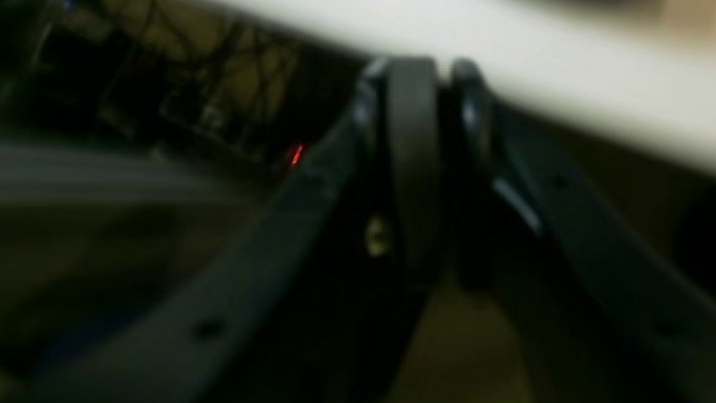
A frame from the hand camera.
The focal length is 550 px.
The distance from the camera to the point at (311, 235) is three inches.
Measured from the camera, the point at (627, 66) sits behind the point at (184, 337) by four inches.
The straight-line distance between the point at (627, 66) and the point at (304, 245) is five inches.
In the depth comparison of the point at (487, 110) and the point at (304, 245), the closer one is the point at (304, 245).
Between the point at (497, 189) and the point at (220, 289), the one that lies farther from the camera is the point at (497, 189).
